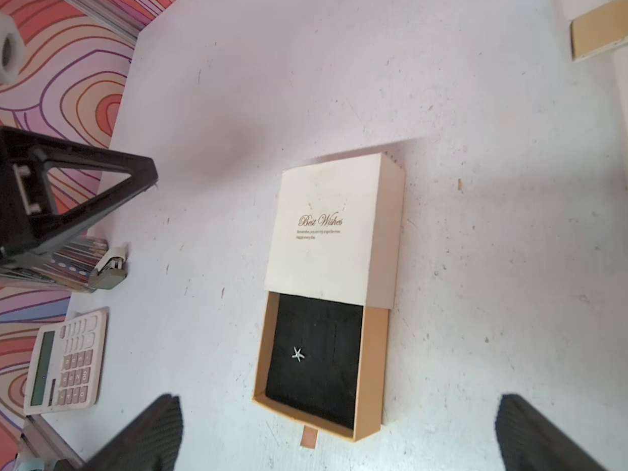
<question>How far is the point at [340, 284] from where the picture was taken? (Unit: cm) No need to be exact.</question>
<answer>22</answer>
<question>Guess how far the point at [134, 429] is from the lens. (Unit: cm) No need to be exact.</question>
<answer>8</answer>
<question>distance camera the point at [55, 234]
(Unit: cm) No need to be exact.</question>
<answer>21</answer>
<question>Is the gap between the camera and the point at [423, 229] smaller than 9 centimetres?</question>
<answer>No</answer>
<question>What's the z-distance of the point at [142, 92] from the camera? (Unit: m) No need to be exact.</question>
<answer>0.64</answer>
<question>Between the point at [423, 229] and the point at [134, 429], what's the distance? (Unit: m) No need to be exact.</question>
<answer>0.19</answer>
